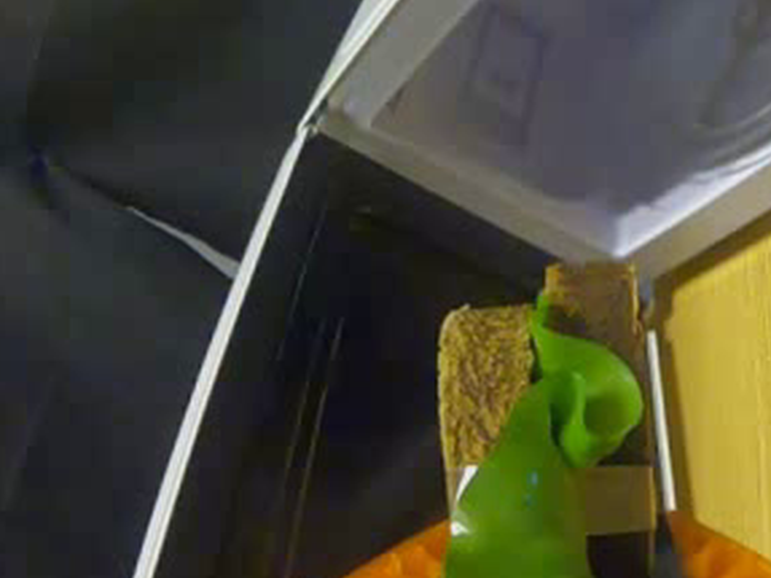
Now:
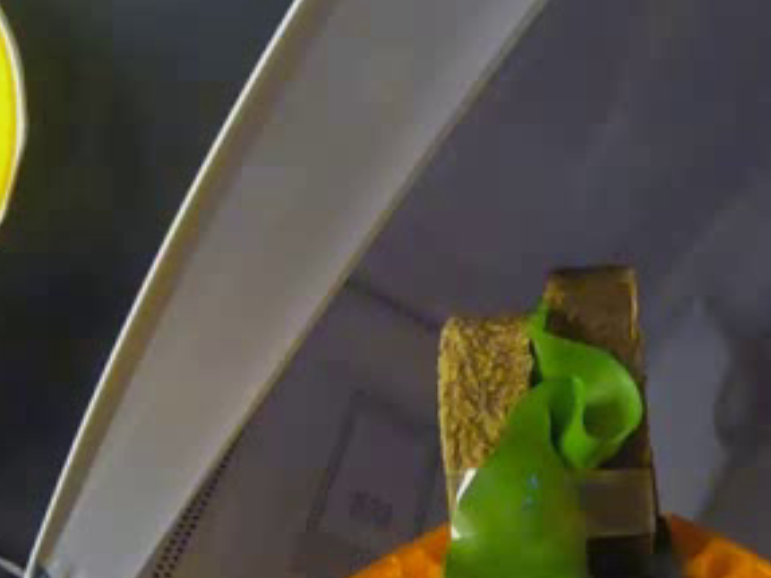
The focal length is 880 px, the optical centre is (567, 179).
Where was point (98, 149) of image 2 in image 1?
out of view
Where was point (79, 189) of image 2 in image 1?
out of view
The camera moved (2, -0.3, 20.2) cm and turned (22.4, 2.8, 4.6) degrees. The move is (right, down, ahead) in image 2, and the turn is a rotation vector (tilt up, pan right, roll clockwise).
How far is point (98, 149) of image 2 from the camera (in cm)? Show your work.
In image 1: out of view, so can't triangulate
Depth by eye ≈ 50.6 cm
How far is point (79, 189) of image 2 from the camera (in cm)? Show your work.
In image 1: out of view, so can't triangulate
Depth by eye ≈ 52.0 cm
